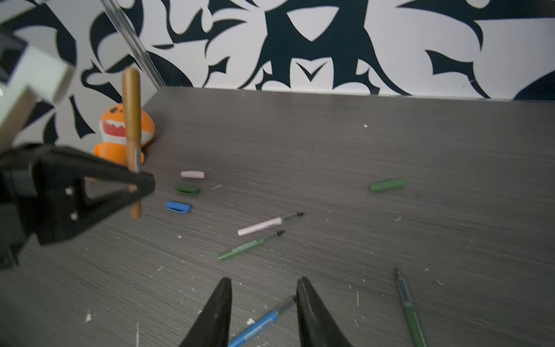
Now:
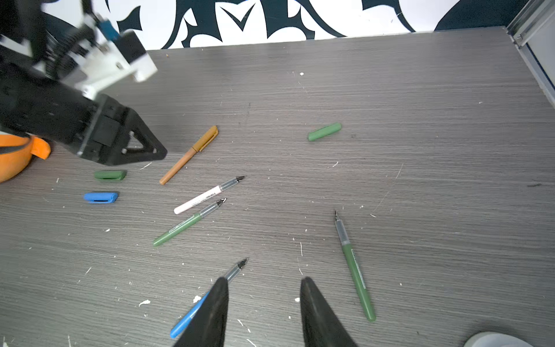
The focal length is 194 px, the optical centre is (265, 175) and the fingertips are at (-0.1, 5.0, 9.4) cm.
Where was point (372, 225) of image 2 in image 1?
[438, 293]
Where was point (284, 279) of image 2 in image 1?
[338, 326]
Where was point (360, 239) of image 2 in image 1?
[425, 305]
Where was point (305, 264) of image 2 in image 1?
[361, 316]
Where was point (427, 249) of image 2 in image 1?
[506, 336]
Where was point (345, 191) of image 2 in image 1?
[408, 249]
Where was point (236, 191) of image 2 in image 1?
[294, 225]
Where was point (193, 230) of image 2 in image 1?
[253, 254]
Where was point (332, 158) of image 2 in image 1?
[394, 213]
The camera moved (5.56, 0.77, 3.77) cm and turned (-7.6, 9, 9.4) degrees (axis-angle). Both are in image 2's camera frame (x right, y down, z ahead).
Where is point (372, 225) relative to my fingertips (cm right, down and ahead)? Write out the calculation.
Match in image 1: (438, 293)
Lens distortion: small
With the camera's turn undone = (438, 293) rotated by (7.6, -9, -9.4) degrees = (394, 227)
Parallax in x = 394 - 372 = 22 px
Pixels from centre = 394 - 265 = 129 px
Depth = (focal length · move right - pixels from centre · move ahead) / parallax = (194 · 5.56 - 129 · 3.77) / 22 = (1078.64 - 486.33) / 22 = 592.31 / 22 = 26.9 cm
Right of the camera ≈ 14.8 cm
Down from the camera ≈ 6.6 cm
Offset = (right, down, depth) - fingertips = (14.8, 6.6, 26.9) - (-0.1, 5.0, 9.4) = (14.9, 1.6, 17.5) cm
If I closed now, would that point be between the fingertips? no
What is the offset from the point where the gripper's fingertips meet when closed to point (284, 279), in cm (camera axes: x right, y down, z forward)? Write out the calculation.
Match in image 1: (338, 326)
Lens distortion: small
With the camera's turn undone = (338, 326) rotated by (7.6, -9, -9.4) degrees = (319, 273)
Parallax in x = 319 - 284 = 35 px
Pixels from centre = 319 - 265 = 54 px
Depth = (focal length · move right - pixels from centre · move ahead) / parallax = (194 · 5.56 - 54 · 3.77) / 35 = (1078.64 - 203.58) / 35 = 875.06 / 35 = 25.0 cm
Right of the camera ≈ 2.5 cm
Down from the camera ≈ 12.6 cm
Offset = (right, down, depth) - fingertips = (2.5, 12.6, 25.0) - (-0.1, 5.0, 9.4) = (2.6, 7.6, 15.6) cm
If I closed now, would that point be between the fingertips? no
